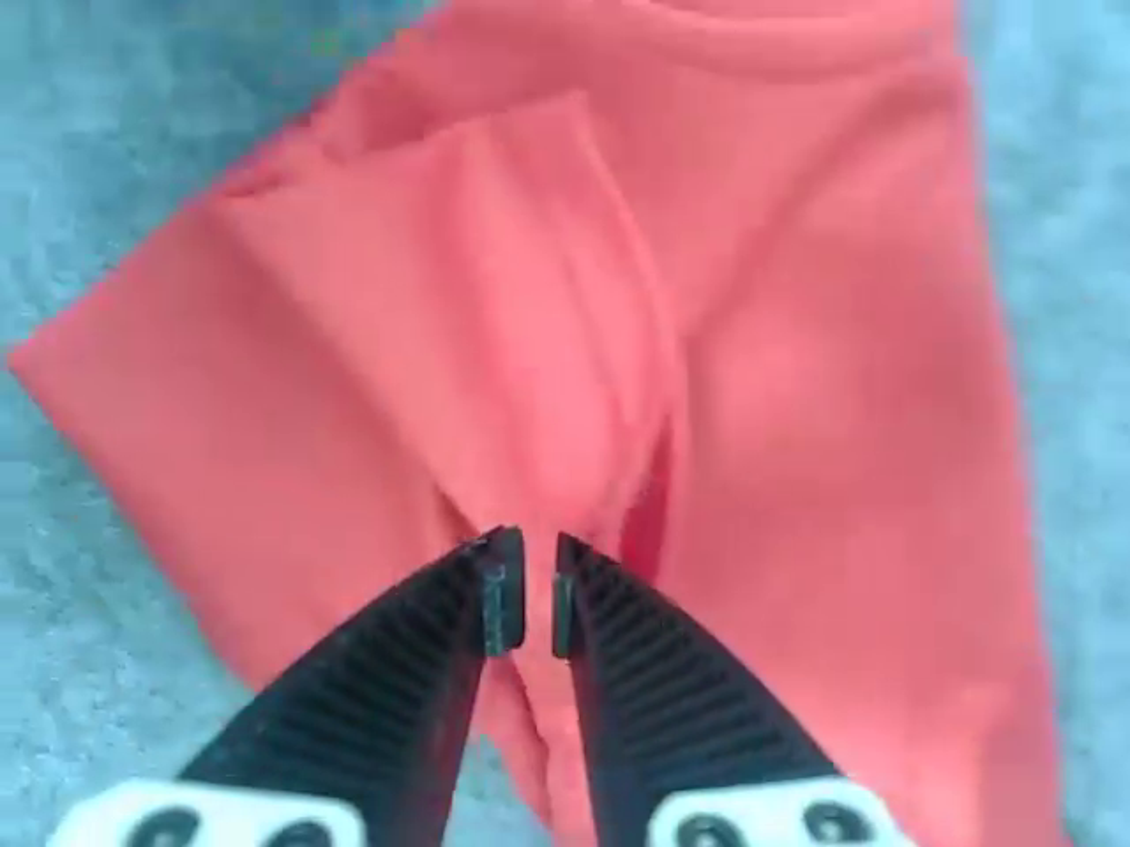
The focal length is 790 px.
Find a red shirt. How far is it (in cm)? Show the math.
Pixel: (797, 440)
Opposite edges: (55, 423), (1016, 423)
Size in pixels = 1016 - 55 = 961 px
Real size ≈ 20.9 cm
Distance from the camera = focal length × real size / size in pixels = 790 × 20.9 / 961 = 17.2 cm
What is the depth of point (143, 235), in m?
0.158
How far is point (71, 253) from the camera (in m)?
0.158
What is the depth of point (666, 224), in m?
0.161
